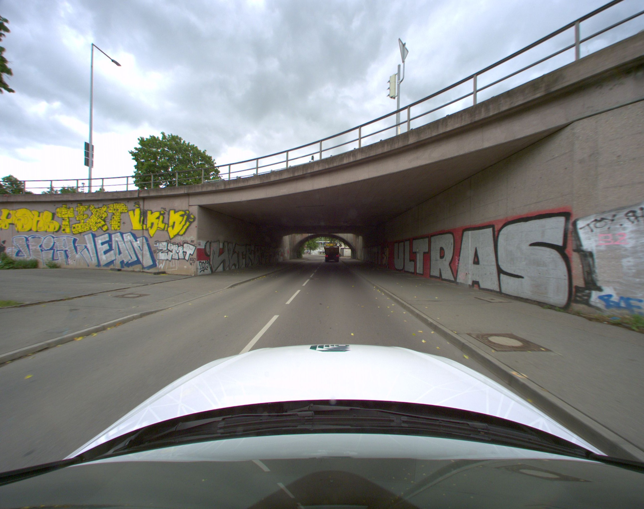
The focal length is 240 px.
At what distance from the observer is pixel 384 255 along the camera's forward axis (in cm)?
2491

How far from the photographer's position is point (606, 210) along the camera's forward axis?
5229 mm

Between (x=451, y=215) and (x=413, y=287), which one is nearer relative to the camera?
(x=413, y=287)

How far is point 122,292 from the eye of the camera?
357 inches

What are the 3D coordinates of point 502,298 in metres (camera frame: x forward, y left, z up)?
(7.56, -5.53, -1.40)

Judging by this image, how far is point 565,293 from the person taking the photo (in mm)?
5767

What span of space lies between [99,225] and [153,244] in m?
4.60

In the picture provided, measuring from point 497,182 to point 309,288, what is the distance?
8.24 meters

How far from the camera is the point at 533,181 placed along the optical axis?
22.1 ft

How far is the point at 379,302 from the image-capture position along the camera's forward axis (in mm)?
7767

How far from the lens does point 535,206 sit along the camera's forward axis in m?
6.66

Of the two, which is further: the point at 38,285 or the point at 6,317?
the point at 38,285

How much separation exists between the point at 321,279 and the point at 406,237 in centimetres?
735

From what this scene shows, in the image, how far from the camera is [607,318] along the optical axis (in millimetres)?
4941

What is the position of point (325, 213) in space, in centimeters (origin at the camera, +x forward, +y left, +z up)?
(1896, 7, 305)

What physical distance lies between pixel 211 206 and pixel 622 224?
57.7 ft

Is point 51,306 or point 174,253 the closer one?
point 51,306

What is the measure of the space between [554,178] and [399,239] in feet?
44.7

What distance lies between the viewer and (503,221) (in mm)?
7875

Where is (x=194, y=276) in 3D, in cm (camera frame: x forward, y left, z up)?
(1489, 818, -142)

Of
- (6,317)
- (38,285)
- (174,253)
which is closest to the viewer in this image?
(6,317)

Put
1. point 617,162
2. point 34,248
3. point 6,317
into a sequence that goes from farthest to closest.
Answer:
1. point 34,248
2. point 6,317
3. point 617,162

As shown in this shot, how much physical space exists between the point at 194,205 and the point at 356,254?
129ft
